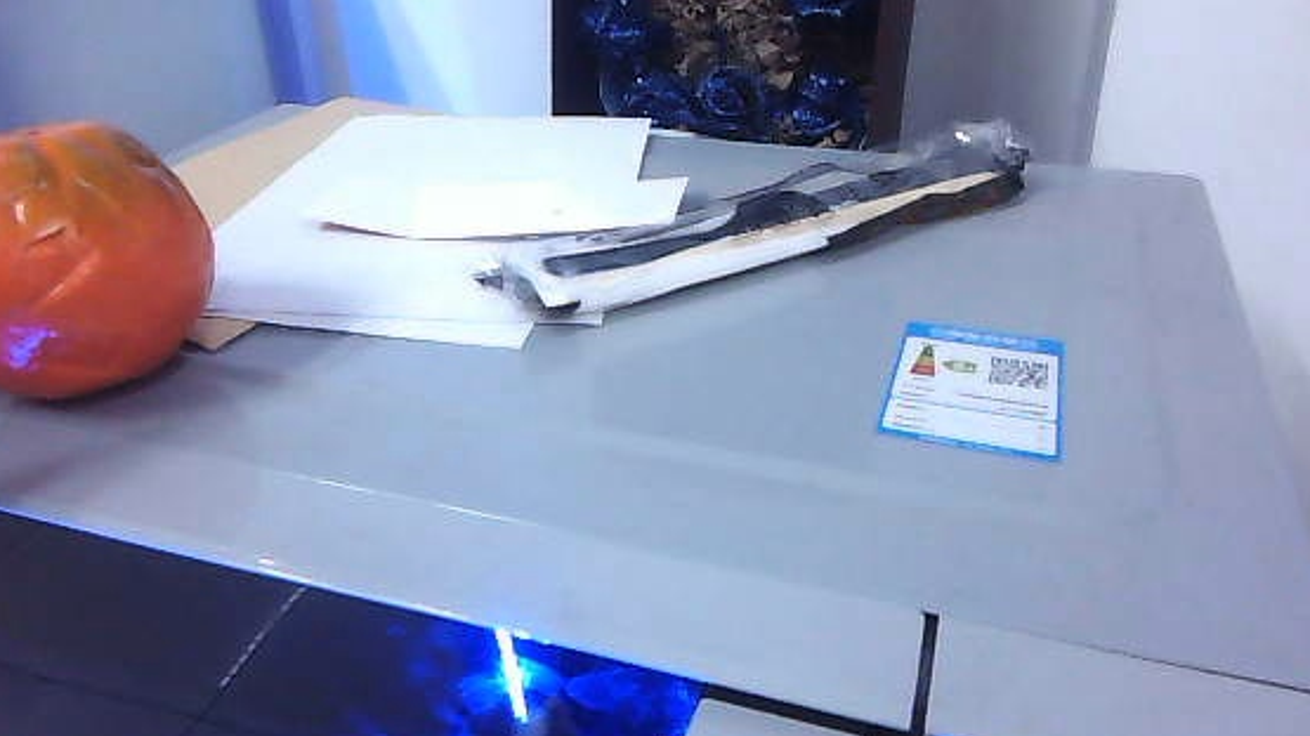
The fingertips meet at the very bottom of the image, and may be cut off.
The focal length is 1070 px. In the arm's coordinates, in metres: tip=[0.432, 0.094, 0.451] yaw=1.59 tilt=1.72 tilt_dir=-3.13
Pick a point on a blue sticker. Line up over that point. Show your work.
Blue sticker: at (973, 390)
Spot straight below the gripper: below the picture
Offset right in the picture: about 0.100 m
Offset up in the picture: about 0.191 m
Picture right, in the arm's axes = (cos(yaw), sin(yaw)) = (cos(1.59), sin(1.59)) = (-0.019, 1.000)
Picture up, in the arm's axes = (-sin(yaw), cos(yaw)) = (-1.000, -0.019)
Move = offset right * picture right + offset up * picture up = 0.100 * (-0.019, 1.000) + 0.191 * (-1.000, -0.019) = (-0.193, 0.096) m
New position = tip + move = (0.432, 0.094) + (-0.193, 0.096) = (0.239, 0.190) m
Distance to move = sqrt((-0.193)^2 + 0.096^2) = 0.216 m
Already lined up (within 0.02 m)? 0.216 >= 0.02, so no
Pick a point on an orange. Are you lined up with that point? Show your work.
Orange: at (62, 255)
Spot straight below the gripper: below the picture
Offset right in the picture: about -0.138 m
Offset up in the picture: about 0.180 m
Picture right, in the arm's axes = (cos(yaw), sin(yaw)) = (cos(1.59), sin(1.59)) = (-0.019, 1.000)
Picture up, in the arm's axes = (-sin(yaw), cos(yaw)) = (-1.000, -0.019)
Move = offset right * picture right + offset up * picture up = -0.138 * (-0.019, 1.000) + 0.180 * (-1.000, -0.019) = (-0.177, -0.141) m
New position = tip + move = (0.432, 0.094) + (-0.177, -0.141) = (0.255, -0.047) m
Distance to move = sqrt((-0.177)^2 + (-0.141)^2) = 0.226 m
Lined up (within 0.02 m)? 0.226 >= 0.02, so no
